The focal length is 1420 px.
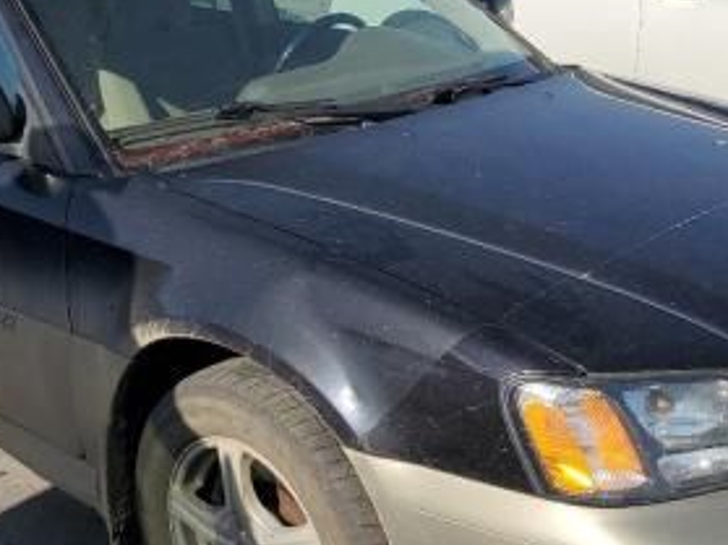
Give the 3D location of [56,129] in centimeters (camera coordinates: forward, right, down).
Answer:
(319, -70, -32)

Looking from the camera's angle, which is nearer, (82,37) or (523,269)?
(523,269)

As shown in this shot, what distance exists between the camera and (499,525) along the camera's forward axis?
2.42 m

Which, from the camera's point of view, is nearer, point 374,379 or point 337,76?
point 374,379

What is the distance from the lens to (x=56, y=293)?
313cm

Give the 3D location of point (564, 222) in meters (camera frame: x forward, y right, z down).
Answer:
(2.88, 0.40, -0.10)

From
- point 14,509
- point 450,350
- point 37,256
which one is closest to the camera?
point 450,350

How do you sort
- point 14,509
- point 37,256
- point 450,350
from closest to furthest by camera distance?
point 450,350, point 37,256, point 14,509

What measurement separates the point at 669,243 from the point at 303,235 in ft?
2.37

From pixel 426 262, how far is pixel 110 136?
90 centimetres

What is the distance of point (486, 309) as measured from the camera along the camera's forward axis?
2.55 m

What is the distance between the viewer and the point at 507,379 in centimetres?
244

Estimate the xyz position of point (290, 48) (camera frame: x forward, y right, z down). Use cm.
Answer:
(366, -19, -58)

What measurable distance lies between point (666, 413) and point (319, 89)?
143 centimetres

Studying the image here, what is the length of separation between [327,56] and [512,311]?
4.43 feet

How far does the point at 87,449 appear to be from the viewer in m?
3.18

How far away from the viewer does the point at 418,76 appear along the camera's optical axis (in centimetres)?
372

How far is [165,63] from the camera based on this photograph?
3.44 m

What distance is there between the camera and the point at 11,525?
3.76 metres

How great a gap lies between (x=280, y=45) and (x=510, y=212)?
3.33 ft

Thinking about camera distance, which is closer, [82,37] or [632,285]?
[632,285]

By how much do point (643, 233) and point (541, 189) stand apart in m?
0.27

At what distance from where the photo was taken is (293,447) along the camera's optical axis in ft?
8.64
